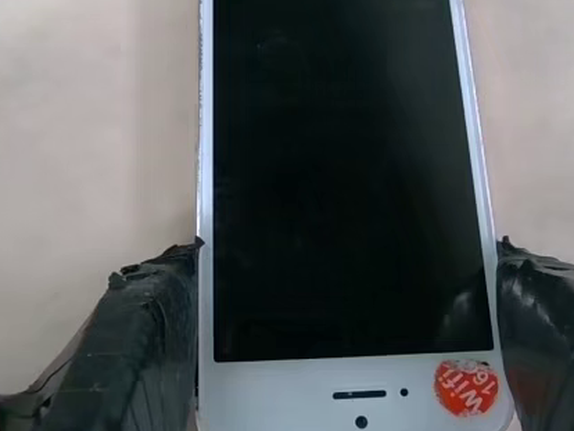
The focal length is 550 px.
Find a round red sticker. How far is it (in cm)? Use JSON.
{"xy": [467, 387], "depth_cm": 9.4}
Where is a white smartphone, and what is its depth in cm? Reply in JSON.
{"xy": [343, 157], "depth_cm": 10.5}
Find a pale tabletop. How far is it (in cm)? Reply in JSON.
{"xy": [9, 72], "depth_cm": 11.8}
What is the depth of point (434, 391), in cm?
9.4
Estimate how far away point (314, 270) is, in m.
0.100
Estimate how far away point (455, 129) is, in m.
0.106
